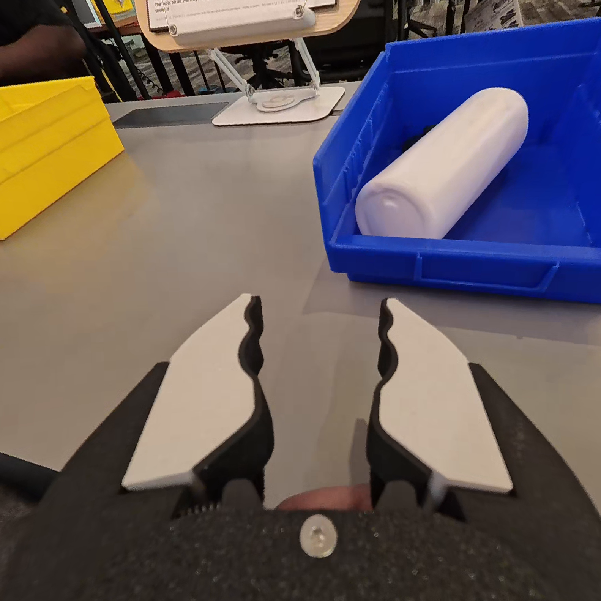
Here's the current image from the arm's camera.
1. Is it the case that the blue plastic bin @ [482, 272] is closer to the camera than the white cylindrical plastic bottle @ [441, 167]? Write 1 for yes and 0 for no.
1
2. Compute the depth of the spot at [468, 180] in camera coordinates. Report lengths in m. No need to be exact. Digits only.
0.24
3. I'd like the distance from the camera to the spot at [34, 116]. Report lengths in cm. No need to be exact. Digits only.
45
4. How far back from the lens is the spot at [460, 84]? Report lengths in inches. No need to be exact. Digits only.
14
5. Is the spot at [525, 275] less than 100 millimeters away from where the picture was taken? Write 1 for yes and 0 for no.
0
